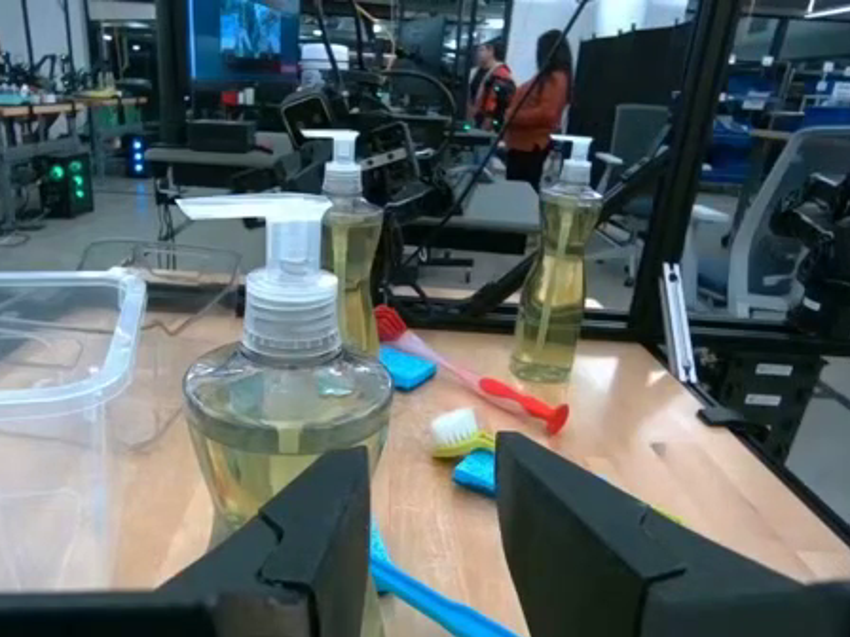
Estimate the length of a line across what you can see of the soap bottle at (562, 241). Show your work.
Actual size ≈ 25.0 cm
Edges: (539, 380), (580, 137)
Size in the image = √((580 − 539)² + (380 − 137)²) = 246 px
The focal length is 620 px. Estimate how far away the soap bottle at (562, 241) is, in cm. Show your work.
Distance = focal length × actual size ÷ size in the image = 620 × 25.0 ÷ 246 = 63.0 cm
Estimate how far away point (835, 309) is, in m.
0.78
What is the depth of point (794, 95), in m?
4.58
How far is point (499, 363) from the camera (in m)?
0.70
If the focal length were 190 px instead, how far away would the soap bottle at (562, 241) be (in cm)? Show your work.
Distance = focal length × actual size ÷ size in the image = 190 × 25.0 ÷ 246 = 19.3 cm
